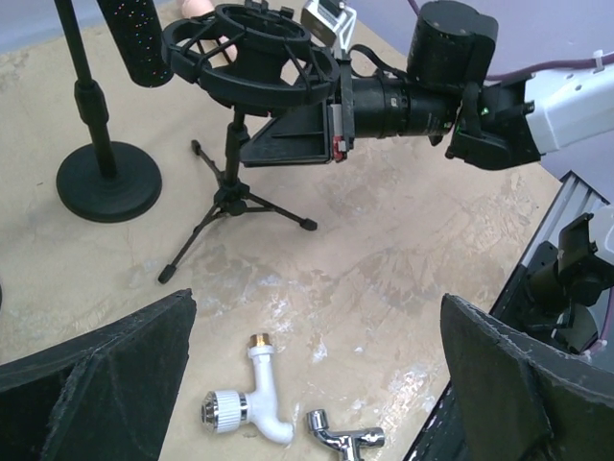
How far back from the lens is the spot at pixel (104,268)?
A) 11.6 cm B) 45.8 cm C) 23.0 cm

B)

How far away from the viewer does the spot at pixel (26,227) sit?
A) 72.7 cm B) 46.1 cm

B)

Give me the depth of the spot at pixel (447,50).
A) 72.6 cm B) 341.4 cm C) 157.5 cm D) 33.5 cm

D)

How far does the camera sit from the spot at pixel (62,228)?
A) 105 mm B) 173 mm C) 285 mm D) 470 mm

D)

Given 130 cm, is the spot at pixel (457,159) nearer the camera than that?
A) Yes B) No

A)

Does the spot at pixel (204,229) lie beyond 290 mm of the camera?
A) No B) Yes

B)

